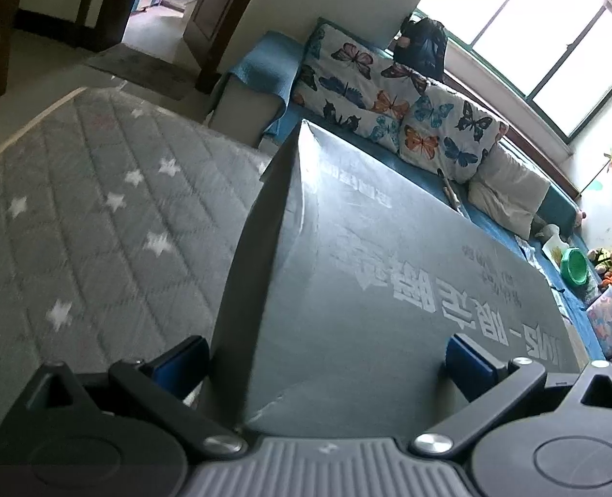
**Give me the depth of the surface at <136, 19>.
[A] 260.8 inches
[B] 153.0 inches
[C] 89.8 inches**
C

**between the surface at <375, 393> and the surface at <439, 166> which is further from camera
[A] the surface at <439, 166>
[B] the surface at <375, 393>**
A

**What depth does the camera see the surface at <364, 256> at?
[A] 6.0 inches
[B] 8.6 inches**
A

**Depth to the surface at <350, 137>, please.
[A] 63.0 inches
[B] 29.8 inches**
A

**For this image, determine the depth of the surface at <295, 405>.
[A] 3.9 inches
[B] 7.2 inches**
A

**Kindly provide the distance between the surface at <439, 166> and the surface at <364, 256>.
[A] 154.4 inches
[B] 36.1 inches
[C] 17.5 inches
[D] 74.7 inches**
D

